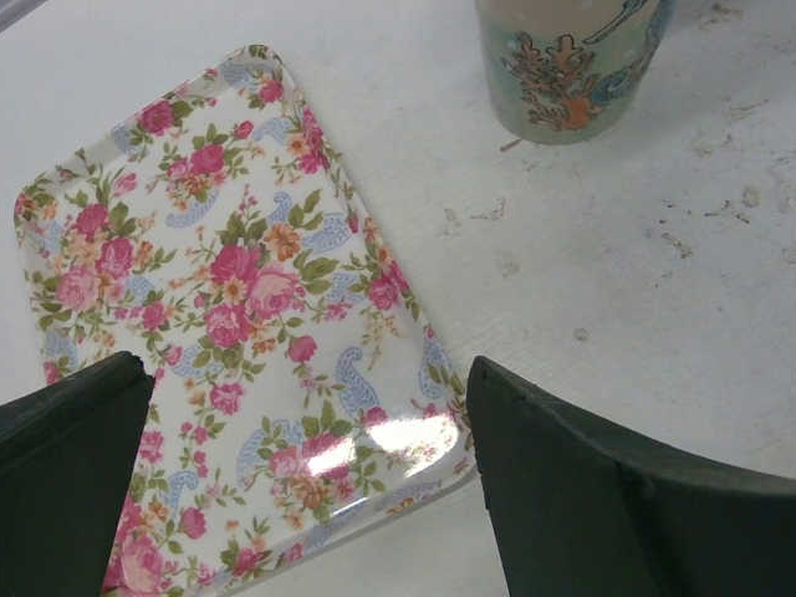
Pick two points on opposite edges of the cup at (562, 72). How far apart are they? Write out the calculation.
Real size ≈ 6.9 cm
Endpoints: (486, 72), (644, 72)
Size in pixels = 644 - 486 = 158 px
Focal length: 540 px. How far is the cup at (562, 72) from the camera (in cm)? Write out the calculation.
Distance from the camera = focal length * real size / size in pixels = 540 * 6.9 / 158 = 23.6 cm
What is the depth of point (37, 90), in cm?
42.7
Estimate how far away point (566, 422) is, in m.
0.094
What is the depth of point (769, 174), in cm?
24.6
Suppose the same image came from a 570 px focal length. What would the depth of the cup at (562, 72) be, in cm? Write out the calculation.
Distance from the camera = focal length * real size / size in pixels = 570 * 6.9 / 158 = 24.9 cm
